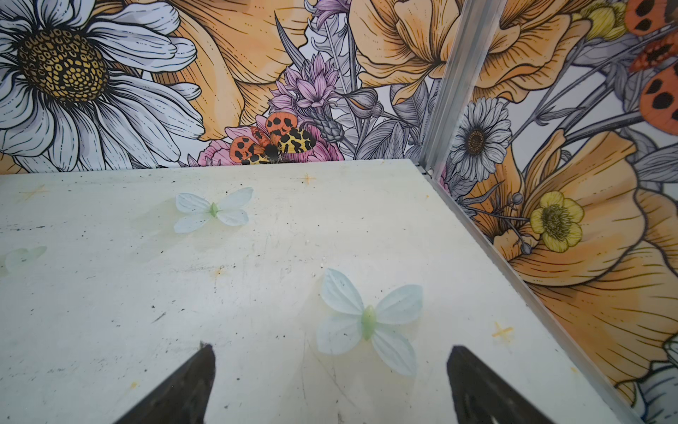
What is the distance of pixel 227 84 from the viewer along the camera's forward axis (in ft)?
1.18

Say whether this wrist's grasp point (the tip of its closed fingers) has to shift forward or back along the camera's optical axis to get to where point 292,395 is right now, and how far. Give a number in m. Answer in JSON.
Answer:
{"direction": "forward", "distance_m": 0.082}

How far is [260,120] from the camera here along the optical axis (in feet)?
1.31

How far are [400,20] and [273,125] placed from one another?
9.50 inches

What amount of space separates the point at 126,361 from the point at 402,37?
48.3 centimetres

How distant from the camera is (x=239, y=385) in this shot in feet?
0.59

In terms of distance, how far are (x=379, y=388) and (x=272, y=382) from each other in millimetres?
82

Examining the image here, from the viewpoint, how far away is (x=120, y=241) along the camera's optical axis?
27.5cm

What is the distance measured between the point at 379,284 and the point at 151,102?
40.8cm

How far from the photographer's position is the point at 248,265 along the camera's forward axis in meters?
0.26

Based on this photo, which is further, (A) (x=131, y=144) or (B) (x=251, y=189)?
(A) (x=131, y=144)

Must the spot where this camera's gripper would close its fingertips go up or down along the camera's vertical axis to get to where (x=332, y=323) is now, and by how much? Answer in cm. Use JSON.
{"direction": "down", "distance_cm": 3.4}

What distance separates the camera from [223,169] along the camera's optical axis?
1.289 feet

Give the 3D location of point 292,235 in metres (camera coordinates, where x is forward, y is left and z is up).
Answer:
(0.293, 0.049, -0.013)

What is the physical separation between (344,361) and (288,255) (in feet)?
0.40

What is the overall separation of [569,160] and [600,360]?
0.20 m

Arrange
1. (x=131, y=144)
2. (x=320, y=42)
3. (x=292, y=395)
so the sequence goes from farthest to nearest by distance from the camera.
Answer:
(x=131, y=144) → (x=320, y=42) → (x=292, y=395)

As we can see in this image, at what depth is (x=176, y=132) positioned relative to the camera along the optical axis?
388mm

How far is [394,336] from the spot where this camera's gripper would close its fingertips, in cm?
13.7

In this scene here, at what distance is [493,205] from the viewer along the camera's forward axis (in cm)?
36.1

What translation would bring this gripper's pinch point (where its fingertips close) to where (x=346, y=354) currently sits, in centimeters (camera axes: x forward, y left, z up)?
(10.4, -1.3, -5.1)

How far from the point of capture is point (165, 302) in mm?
223

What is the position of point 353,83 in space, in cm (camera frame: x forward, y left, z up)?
(38.7, -3.4, 21.4)

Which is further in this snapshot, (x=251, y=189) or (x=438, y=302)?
(x=251, y=189)

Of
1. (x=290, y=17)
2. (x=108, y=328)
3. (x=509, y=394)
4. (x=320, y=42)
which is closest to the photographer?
(x=509, y=394)

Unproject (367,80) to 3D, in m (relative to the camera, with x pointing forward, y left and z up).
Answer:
(0.387, -0.057, 0.220)

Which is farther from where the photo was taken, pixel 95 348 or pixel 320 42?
pixel 320 42
